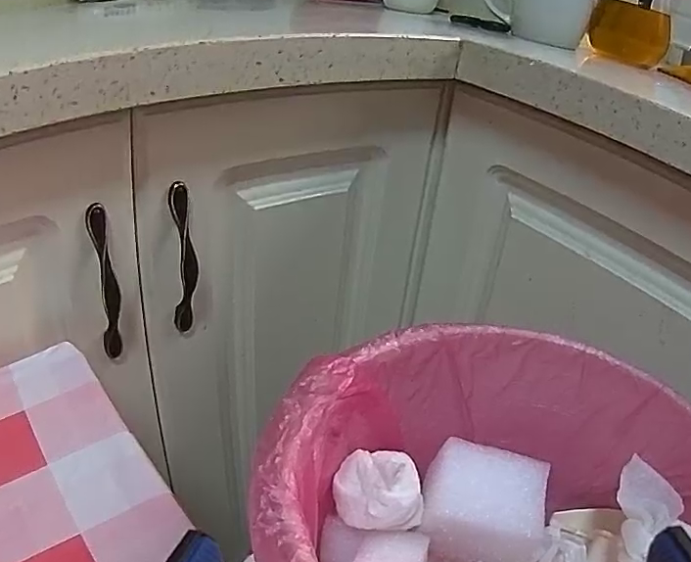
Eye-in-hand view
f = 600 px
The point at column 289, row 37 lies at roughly 39.8 centimetres from the camera.
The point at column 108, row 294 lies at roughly 41.4 centimetres from the camera.
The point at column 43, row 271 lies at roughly 39.4 centimetres from the camera.
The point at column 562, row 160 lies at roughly 47.2 centimetres from the camera.
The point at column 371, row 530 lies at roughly 29.9 centimetres from the camera.
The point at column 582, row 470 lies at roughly 35.0 centimetres from the camera.
